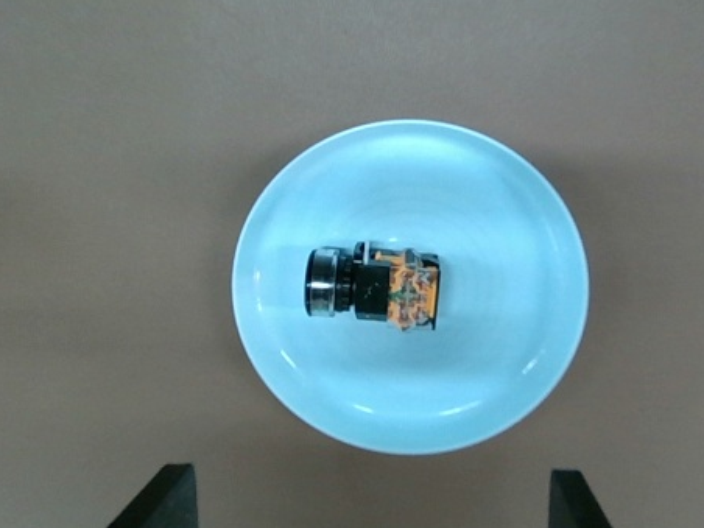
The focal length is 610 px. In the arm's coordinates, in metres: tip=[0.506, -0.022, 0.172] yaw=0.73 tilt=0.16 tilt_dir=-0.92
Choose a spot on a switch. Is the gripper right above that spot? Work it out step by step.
Switch: at (371, 285)
Spot straight below the gripper: (397, 304)
Gap right in the image ≈ -0.013 m
Gap up in the image ≈ 0.010 m
Image right, in the arm's axes = (cos(yaw), sin(yaw)) = (cos(0.73), sin(0.73)) = (0.745, 0.667)
Image up, in the arm's axes = (-sin(yaw), cos(yaw)) = (-0.667, 0.745)
Move = gap right · image right + gap up · image up = -0.013 · (0.745, 0.667) + 0.010 · (-0.667, 0.745) = (-0.016, -0.001) m
New position = tip + move = (0.506, -0.022) + (-0.016, -0.001) = (0.490, -0.023) m
Length of the move = √((-0.016)² + (-0.001)²) = 0.016 m
Lined up (within 0.02 m)? 0.016 < 0.02, so yes
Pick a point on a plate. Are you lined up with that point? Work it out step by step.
Plate: at (508, 357)
Spot straight below the gripper: (397, 304)
Gap right in the image ≈ 0.060 m
Gap up in the image ≈ -0.039 m
Image right, in the arm's axes = (cos(yaw), sin(yaw)) = (cos(0.73), sin(0.73)) = (0.745, 0.667)
Image up, in the arm's axes = (-sin(yaw), cos(yaw)) = (-0.667, 0.745)
Move = gap right · image right + gap up · image up = 0.060 · (0.745, 0.667) + (-0.039) · (-0.667, 0.745) = (0.071, 0.011) m
New position = tip + move = (0.506, -0.022) + (0.071, 0.011) = (0.577, -0.011) m
Length of the move = √(0.071² + 0.011²) = 0.072 m
Lined up (within 0.02 m)? 0.072 ≥ 0.02, so no
